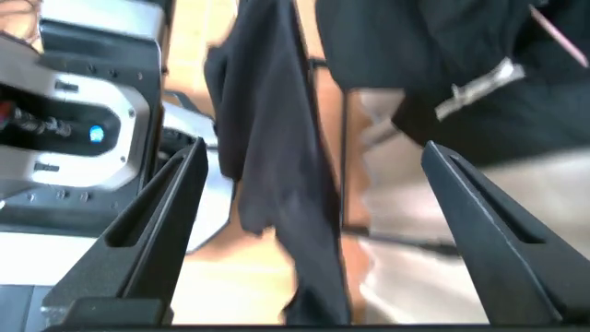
I wonder if the point at column 41, row 271 is further away from the camera than the point at column 523, row 148. Yes or no?
No
I wonder if the point at column 141, row 116 is further away from the camera than the point at column 395, row 225. Yes or no?
No
I wonder if the point at column 429, row 309 is further away from the camera than the point at column 365, row 255. Yes or no?
No
Check: the point at column 117, row 80 nearer than 0.3 meters to camera? Yes or no?
No
How far would I have to move to get from the point at column 395, row 225 to the point at column 41, row 271 in a straight line? Round it. Tell me briefly.
approx 1.14 meters
How long would a straight line from the point at column 117, row 80 to the point at column 429, row 309 be? Round it. Tell me briefly.
Just about 0.99 meters.
